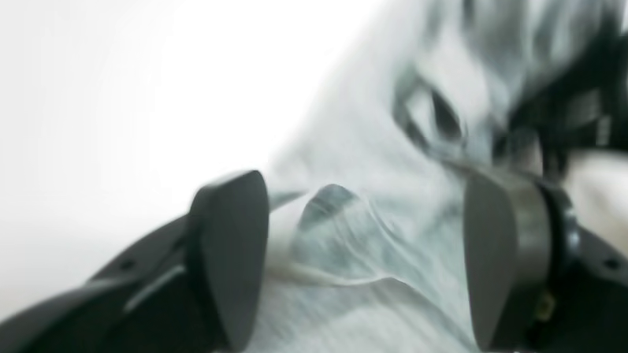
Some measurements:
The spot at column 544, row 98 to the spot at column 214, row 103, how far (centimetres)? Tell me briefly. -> Best guess: 21.1 cm.
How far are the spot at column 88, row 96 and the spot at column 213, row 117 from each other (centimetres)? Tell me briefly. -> Best guess: 7.6 cm.
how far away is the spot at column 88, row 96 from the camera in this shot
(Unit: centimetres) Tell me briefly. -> I'd say 28.9 cm.
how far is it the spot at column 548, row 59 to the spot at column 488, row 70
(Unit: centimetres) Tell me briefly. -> approx 4.4 cm
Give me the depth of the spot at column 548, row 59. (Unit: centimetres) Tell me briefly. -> 28.6 cm or so.
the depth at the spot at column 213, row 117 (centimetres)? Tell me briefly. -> Looks like 28.3 cm.
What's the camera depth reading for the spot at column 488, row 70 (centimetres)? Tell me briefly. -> Roughly 28.7 cm.
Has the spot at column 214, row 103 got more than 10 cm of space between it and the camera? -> yes
